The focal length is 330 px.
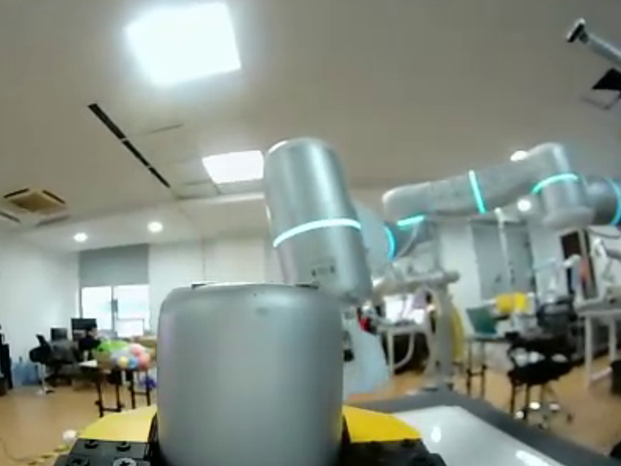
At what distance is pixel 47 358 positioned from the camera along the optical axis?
3282 mm

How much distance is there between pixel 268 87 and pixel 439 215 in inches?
76.55

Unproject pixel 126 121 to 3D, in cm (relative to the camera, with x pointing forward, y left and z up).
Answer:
(230.2, 145.0, 95.4)

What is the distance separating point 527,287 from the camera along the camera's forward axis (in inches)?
168.24

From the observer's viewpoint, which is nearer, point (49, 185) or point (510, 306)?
point (49, 185)

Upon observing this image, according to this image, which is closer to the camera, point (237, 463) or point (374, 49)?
point (237, 463)

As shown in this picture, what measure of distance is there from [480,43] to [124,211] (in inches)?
172.08

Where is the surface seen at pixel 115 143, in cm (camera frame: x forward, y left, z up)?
(254.6, 171.0, 85.7)

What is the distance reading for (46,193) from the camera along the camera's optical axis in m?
2.99

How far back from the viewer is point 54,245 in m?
4.35

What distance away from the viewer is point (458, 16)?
1688mm

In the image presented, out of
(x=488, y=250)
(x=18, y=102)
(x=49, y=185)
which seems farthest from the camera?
(x=488, y=250)

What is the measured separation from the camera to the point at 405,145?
3.35 meters

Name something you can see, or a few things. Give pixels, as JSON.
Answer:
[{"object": "grey cylindrical probe", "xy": [250, 349]}]

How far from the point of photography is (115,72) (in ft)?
5.80

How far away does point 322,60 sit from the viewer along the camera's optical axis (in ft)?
6.94

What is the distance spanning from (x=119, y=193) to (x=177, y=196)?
74.6cm

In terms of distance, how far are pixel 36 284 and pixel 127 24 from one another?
4595 millimetres
